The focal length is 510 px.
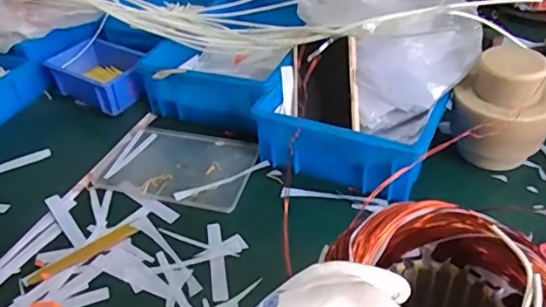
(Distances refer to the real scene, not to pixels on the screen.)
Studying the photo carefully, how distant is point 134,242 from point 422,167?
0.341m

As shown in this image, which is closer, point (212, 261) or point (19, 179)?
point (212, 261)

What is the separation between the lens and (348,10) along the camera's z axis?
642mm

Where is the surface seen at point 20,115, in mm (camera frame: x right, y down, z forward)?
(-371, -56, 748)

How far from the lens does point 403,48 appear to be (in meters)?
0.599

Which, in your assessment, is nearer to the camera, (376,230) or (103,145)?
(376,230)

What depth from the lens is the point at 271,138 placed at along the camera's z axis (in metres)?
0.617

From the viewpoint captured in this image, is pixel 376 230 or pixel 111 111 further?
pixel 111 111

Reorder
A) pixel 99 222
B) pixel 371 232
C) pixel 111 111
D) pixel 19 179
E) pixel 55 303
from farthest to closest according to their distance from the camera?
pixel 111 111
pixel 19 179
pixel 99 222
pixel 55 303
pixel 371 232

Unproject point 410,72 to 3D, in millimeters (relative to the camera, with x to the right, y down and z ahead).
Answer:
(158, -93, 593)

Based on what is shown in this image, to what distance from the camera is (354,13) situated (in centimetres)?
64.2

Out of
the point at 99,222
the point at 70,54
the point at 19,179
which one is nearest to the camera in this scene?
the point at 99,222

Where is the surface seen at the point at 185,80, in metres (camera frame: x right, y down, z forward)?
(-0.114, -0.095, 0.668)

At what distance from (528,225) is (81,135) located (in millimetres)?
562

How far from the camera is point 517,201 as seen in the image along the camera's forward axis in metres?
0.578

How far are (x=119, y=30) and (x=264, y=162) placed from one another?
0.399 m

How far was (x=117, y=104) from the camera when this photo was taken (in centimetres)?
72.5

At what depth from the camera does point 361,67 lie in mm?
620

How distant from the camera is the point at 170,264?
0.528 meters

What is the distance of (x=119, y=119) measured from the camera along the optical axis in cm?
72.8

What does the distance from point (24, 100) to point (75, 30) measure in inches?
5.20

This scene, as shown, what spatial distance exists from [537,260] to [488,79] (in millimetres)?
342

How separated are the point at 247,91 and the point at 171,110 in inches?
5.84
